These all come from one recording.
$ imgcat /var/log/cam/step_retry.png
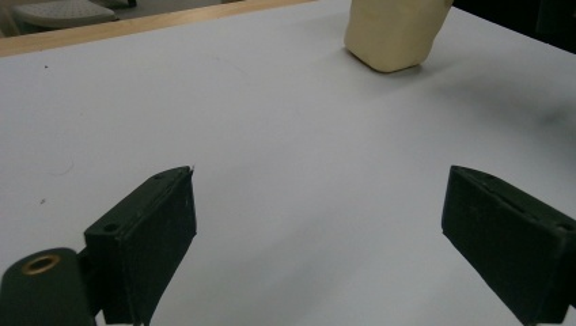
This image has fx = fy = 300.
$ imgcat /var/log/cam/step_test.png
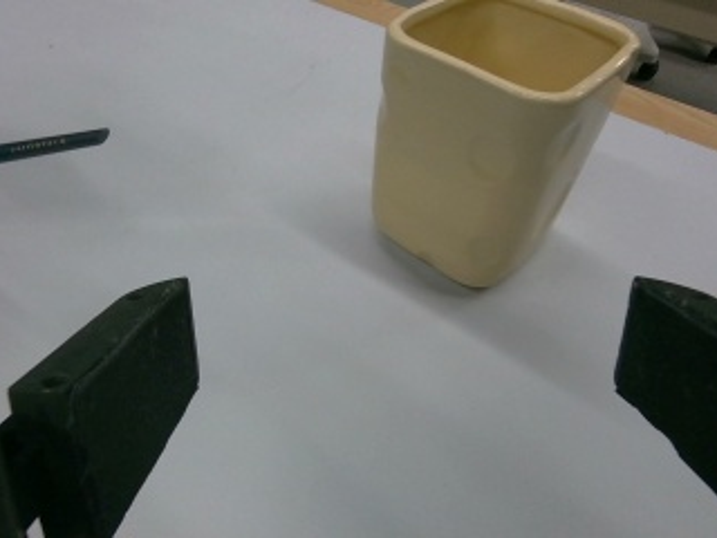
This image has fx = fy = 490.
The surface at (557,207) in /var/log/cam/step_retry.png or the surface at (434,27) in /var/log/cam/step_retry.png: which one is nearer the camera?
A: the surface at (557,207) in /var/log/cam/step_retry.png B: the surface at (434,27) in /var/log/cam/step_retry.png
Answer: A
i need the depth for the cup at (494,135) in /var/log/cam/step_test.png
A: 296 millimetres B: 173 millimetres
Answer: B
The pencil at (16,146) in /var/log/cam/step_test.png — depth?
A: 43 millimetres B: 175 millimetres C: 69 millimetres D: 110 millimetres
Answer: B
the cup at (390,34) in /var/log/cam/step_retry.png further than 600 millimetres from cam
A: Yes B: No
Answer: B
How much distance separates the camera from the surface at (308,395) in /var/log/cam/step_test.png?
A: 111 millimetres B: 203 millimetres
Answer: B
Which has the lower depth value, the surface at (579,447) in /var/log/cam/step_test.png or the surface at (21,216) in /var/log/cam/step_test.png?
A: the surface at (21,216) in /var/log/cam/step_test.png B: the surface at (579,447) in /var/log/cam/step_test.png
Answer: B
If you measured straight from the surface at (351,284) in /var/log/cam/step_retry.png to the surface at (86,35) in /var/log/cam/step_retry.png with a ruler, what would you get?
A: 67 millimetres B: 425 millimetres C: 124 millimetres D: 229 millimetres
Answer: B
